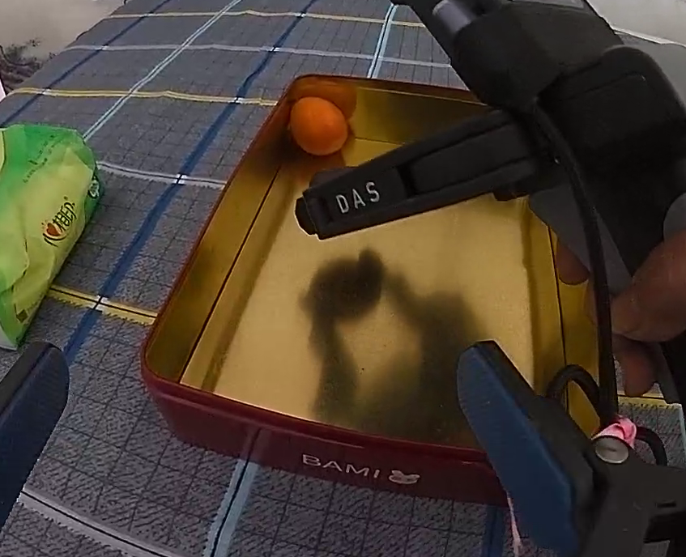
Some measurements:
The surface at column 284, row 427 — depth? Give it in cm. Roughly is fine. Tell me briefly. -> The depth of the surface at column 284, row 427 is 16cm.
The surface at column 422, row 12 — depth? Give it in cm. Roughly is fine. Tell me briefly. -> The depth of the surface at column 422, row 12 is 12cm.
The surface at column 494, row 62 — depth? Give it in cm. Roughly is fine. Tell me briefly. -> The depth of the surface at column 494, row 62 is 11cm.
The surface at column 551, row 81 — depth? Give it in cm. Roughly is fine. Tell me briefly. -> The depth of the surface at column 551, row 81 is 10cm.
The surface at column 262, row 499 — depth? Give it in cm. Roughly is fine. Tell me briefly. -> The depth of the surface at column 262, row 499 is 18cm.
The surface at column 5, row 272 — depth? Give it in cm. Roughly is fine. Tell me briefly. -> The depth of the surface at column 5, row 272 is 20cm.
